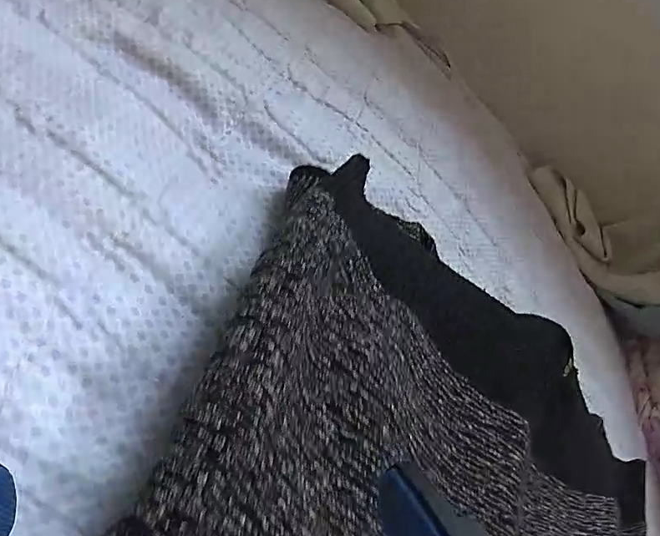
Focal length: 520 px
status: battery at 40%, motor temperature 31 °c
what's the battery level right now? the battery is at 40%.
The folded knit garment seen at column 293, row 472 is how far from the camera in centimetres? 18.4 centimetres.
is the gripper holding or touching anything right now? it's over the dark fabric, but contact isn't clear
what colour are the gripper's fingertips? they're dark blue.
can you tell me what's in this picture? a dark speckled knit piece of fabric with a black edge lies on a white, dotted, quilted-looking surface, with blue gripper tips at the bottom of the view.
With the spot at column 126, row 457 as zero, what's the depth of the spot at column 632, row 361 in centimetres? 70.2 centimetres.
